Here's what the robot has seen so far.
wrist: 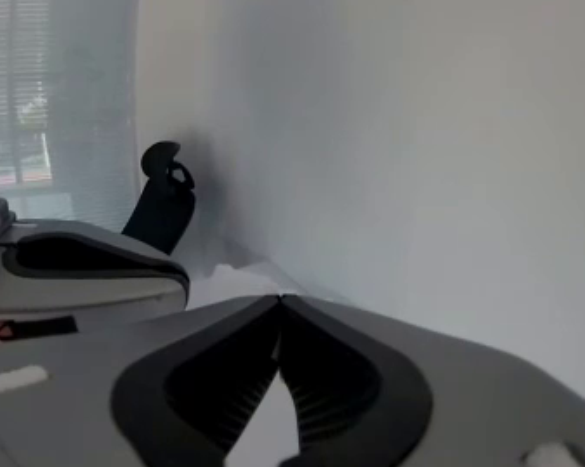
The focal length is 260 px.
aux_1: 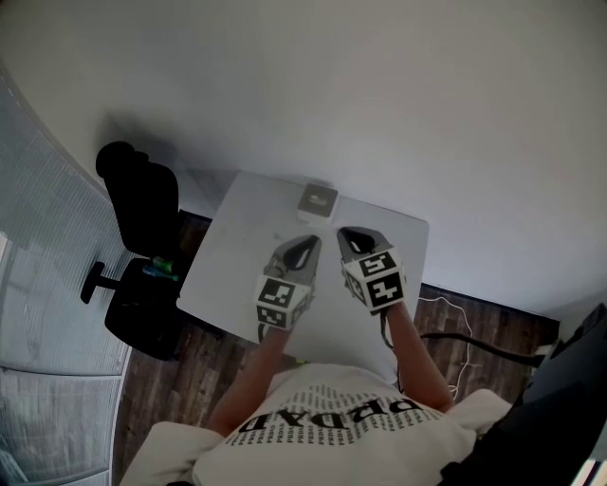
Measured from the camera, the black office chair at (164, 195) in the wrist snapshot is 0.804 m away.
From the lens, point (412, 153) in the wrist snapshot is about 0.328 m away.
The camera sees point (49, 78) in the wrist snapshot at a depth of 0.610 m.
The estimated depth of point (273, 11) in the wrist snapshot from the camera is 0.448 m.
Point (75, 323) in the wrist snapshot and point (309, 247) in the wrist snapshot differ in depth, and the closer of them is point (75, 323) in the wrist snapshot.
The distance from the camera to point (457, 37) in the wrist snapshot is 0.218 m.
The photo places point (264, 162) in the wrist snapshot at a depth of 0.637 m.
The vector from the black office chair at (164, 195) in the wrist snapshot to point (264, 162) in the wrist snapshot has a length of 0.397 m.
